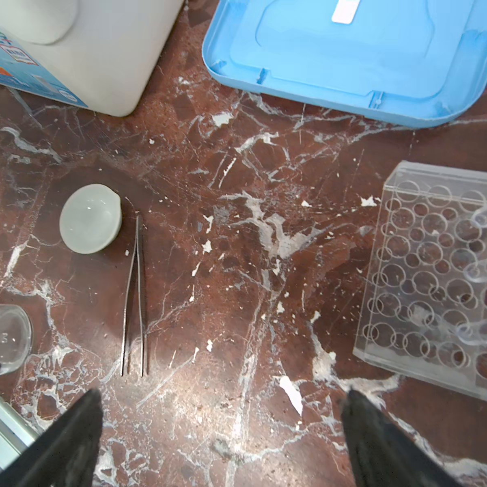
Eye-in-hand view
[request] Is the horizontal gap from the blue lid to the left edge bigger than half the image width?
[reply] yes
[request] To push the blue lid toward the gripper, which side of it should your hand go on, left or right, as seen from the camera?
[reply] right
